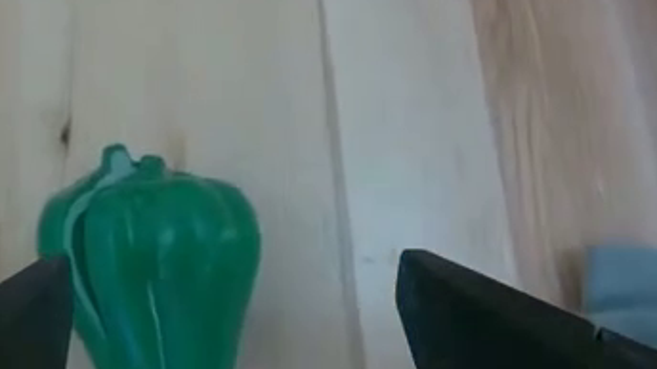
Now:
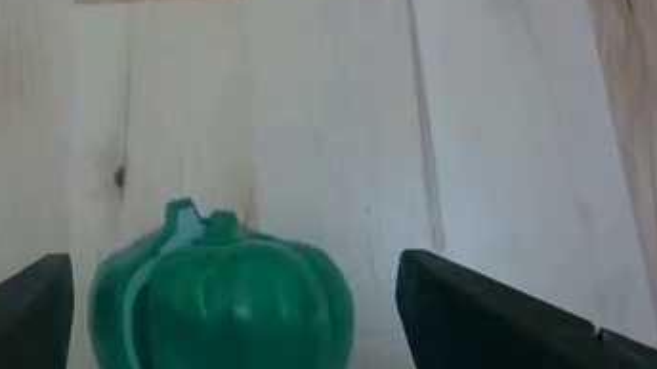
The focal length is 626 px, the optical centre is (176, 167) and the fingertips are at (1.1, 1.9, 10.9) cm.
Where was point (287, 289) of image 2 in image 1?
[203, 216]
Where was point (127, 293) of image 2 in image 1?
[66, 220]
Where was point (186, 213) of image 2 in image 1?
[119, 155]
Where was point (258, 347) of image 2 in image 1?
[178, 262]
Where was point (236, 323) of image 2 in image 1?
[160, 244]
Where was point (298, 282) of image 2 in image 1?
[213, 210]
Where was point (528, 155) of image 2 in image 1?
[414, 115]
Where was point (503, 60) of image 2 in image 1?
[395, 32]
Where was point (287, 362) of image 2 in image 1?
[203, 274]
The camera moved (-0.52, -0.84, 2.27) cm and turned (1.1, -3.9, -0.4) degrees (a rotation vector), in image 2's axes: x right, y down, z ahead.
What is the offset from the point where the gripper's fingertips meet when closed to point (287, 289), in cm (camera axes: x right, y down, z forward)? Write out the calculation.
Match in image 1: (203, 216)
Lens distortion: small
Without the rotation = (203, 216) rotated by (-1.1, 3.9, 0.4) degrees = (246, 229)
Disparity in y = 229 - 289 = -60 px
Pixels from centre = 229 - 167 = 62 px
Depth = (focal length * move down - pixels from centre * move ahead) / disparity = (626 * (-0.84) - 62 * 2.27) / (-60) = (-525.84 - 140.74) / (-60) = -666.58 / (-60) = 11.1 cm
Right of the camera = (x - centre x) * depth / focal length = (287 - 176) * 11.1 / 626 = 2.0 cm
Down from the camera = (y - centre y) * depth / focal length = (289 - 167) * 11.1 / 626 = 2.2 cm
Offset = (right, down, depth) - fingertips = (2.0, 2.2, 11.1) - (1.1, 1.9, 10.9) = (0.9, 0.3, 0.2) cm
Is that point where the fingertips would close? yes
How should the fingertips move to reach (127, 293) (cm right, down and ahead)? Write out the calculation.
Match in image 1: (66, 220)
Lens distortion: small
Without the rotation = (66, 220) rotated by (-1.1, 3.9, 0.4) degrees = (109, 231)
Disparity in y = 231 - 293 = -62 px
Pixels from centre = 231 - 167 = 64 px
Depth = (focal length * move down - pixels from centre * move ahead) / disparity = (626 * (-0.84) - 64 * 2.27) / (-62) = (-525.84 - 145.28) / (-62) = -671.12 / (-62) = 10.8 cm
Right of the camera = (x - centre x) * depth / focal length = (127 - 176) * 10.8 / 626 = -0.8 cm
Down from the camera = (y - centre y) * depth / focal length = (293 - 167) * 10.8 / 626 = 2.2 cm
Offset = (right, down, depth) - fingertips = (-0.8, 2.2, 10.8) - (1.1, 1.9, 10.9) = (-1.9, 0.3, -0.1) cm
Is that point where the fingertips would close? yes
